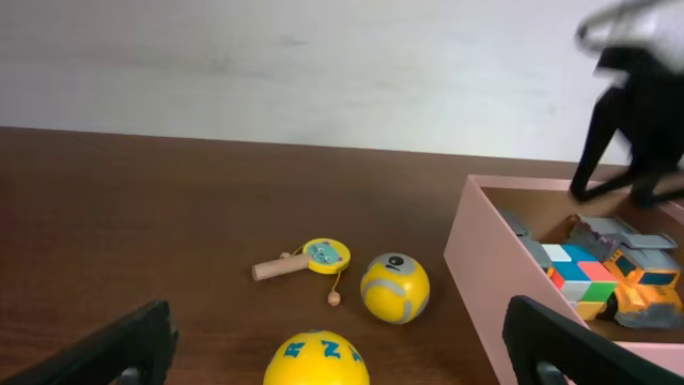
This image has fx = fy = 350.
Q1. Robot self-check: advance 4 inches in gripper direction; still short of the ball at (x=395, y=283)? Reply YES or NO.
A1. YES

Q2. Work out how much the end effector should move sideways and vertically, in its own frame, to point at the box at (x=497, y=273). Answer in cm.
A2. Right: 12.2 centimetres, down: 10.4 centimetres

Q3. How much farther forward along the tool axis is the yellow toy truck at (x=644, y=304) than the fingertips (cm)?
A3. 14.3 centimetres

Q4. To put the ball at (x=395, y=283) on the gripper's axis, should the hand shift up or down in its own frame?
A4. Down

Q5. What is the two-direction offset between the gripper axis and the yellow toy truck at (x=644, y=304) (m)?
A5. Right: 0.249 metres, down: 0.134 metres

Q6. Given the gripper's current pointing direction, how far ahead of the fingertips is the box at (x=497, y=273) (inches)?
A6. 5.8 inches

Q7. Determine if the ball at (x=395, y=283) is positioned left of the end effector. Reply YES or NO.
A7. NO

